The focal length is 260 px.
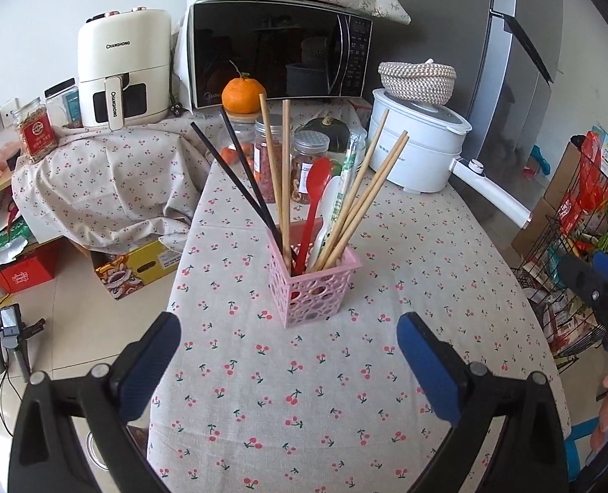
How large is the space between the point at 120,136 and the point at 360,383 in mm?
634

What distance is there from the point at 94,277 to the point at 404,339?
0.879 meters

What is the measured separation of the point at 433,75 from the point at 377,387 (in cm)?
52.9

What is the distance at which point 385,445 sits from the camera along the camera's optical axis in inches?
7.94

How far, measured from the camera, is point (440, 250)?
1.376ft

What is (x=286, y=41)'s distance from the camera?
1.437 feet

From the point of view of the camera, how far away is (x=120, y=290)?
57.6 cm

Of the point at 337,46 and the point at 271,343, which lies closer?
the point at 271,343

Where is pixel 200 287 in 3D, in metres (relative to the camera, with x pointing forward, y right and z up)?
(0.317, -0.134, -0.055)

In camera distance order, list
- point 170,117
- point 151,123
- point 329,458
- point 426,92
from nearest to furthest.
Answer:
point 329,458 → point 426,92 → point 151,123 → point 170,117

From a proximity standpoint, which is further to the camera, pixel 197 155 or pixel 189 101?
pixel 197 155

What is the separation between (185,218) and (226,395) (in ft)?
1.653

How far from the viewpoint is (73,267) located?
627 millimetres

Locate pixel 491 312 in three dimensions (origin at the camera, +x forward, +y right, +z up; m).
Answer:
(0.331, 0.307, -0.107)

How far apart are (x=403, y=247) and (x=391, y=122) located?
25.1 centimetres

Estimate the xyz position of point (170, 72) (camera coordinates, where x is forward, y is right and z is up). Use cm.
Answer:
(45.9, -31.6, 42.3)

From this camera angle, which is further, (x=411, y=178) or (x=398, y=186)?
(x=398, y=186)

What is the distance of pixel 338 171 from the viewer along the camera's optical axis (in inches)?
17.03

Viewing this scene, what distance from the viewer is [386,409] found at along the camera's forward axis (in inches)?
9.15

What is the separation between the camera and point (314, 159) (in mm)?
399

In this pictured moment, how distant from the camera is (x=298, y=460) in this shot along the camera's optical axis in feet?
0.615

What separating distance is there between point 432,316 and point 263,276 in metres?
0.243

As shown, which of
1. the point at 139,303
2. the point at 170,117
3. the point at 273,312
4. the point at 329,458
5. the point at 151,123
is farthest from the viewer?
the point at 139,303
